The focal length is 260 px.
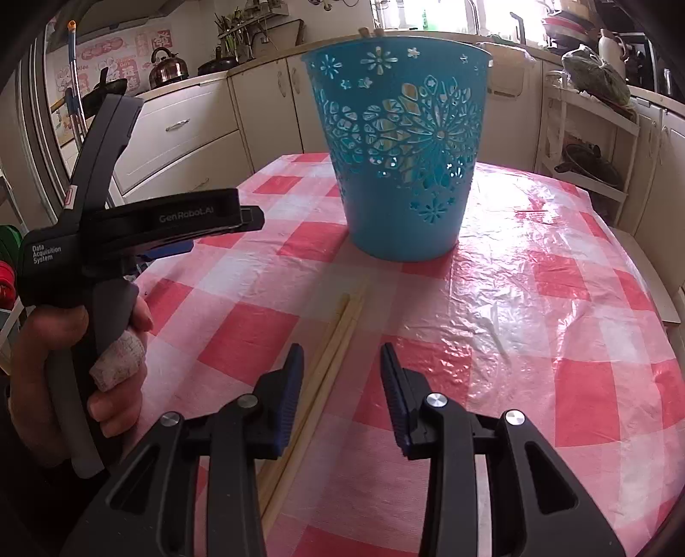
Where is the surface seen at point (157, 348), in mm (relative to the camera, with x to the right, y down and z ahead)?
(-139, 47, 159)

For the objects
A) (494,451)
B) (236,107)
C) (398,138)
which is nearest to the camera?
(494,451)

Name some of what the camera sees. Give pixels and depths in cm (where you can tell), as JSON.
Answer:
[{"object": "blue perforated holder", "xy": [406, 179], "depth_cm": 14.8}, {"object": "red-and-white checked tablecloth", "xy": [535, 342], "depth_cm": 12.9}, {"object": "rack", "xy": [597, 184]}]

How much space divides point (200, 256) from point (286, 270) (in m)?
0.105

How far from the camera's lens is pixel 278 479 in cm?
9.7

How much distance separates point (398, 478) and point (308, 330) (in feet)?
0.336

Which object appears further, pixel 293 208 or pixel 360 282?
pixel 293 208

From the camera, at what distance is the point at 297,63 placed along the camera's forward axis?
2.821 ft

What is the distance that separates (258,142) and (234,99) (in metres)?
0.305

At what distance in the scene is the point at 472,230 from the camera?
22.0cm

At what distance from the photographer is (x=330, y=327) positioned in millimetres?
162

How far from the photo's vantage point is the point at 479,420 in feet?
0.237

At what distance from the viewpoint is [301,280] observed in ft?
0.645

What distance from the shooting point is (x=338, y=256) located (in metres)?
0.212

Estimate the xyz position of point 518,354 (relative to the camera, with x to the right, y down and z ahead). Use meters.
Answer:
(0.104, 0.040, 0.127)

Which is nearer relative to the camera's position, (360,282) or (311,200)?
(360,282)

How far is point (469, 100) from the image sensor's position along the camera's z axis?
0.365ft

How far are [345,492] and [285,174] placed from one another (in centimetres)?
38.7
